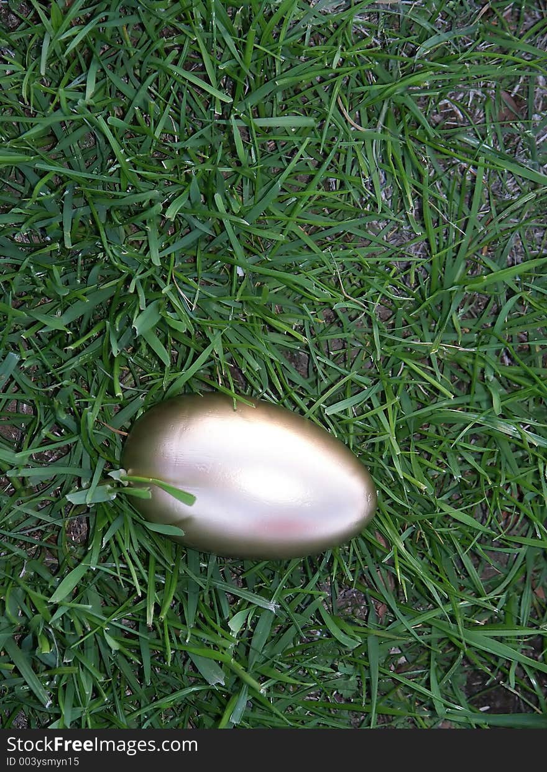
The estimated depth of the golden egg from the camera is 40 centimeters.
The distance from the camera to the spot at <317, 140> is 44 centimeters.
In camera coordinates, the spot at <211, 589> has a depth of 44 centimeters.
From the lens, the spot at <222, 48> is about 44 centimeters away.
Between the spot at <275, 246> and the golden egg at <248, 477>, the distance is 10 centimeters.
